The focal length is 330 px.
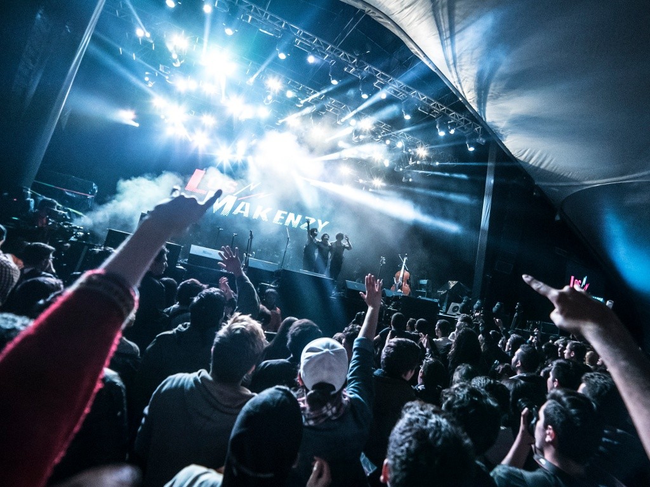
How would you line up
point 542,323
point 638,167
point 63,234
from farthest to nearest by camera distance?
point 542,323 > point 63,234 > point 638,167

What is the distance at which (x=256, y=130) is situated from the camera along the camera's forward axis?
1391 cm

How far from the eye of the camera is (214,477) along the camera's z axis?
1043mm

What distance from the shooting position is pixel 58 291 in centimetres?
219

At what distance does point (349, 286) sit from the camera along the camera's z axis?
7.89 metres

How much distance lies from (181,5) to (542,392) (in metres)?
10.4

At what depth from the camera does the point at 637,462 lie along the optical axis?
200 centimetres

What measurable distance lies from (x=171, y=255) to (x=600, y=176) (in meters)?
8.20

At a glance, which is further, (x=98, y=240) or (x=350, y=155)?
(x=350, y=155)

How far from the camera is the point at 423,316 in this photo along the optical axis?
25.3 feet

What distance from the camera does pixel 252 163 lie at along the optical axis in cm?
1541

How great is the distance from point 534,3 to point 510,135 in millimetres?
3130

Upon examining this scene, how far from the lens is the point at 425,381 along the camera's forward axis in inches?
108

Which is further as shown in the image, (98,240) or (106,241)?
(98,240)

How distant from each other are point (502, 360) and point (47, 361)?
5.29 metres

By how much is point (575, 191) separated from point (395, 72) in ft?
17.4

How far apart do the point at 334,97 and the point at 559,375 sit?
10078 mm

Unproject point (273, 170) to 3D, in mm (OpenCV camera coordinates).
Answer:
(-2440, -3501, 15656)

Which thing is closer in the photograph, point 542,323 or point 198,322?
point 198,322

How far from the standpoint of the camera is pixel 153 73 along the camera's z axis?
1156cm

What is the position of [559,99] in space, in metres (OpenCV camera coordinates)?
(3.26, -2.00, 4.55)

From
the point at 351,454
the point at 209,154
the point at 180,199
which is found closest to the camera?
the point at 180,199

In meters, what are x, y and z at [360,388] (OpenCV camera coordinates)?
(0.20, 0.82, 1.85)
